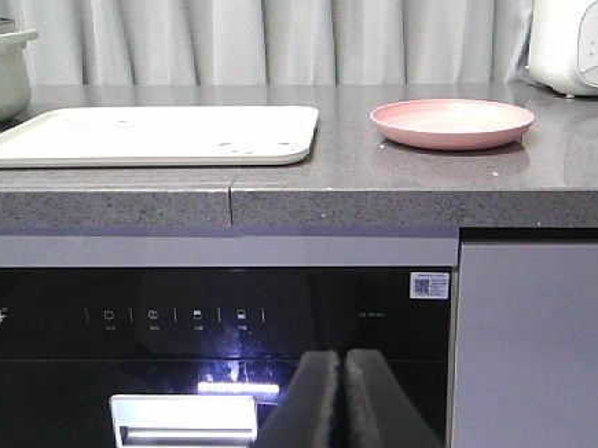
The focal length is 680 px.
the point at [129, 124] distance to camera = 93.4 cm
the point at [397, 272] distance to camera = 69.2 cm
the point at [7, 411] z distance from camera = 79.8 cm
